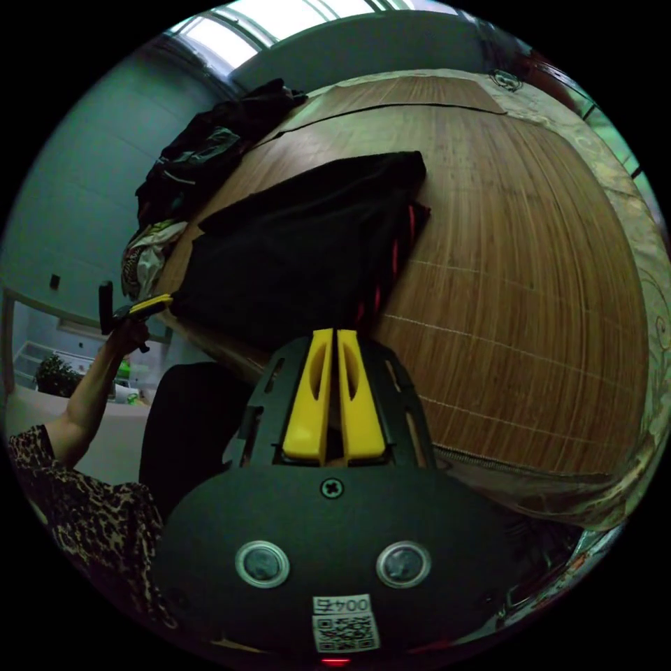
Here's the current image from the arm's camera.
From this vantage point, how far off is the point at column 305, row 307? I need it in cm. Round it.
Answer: 21
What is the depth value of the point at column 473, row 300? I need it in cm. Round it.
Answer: 15
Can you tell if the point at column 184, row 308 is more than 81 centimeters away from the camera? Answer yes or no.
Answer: No
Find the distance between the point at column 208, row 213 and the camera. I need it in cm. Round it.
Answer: 48
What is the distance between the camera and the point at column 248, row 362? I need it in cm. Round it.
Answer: 24
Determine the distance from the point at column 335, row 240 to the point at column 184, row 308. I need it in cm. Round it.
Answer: 35
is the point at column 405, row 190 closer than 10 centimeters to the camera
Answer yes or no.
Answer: No
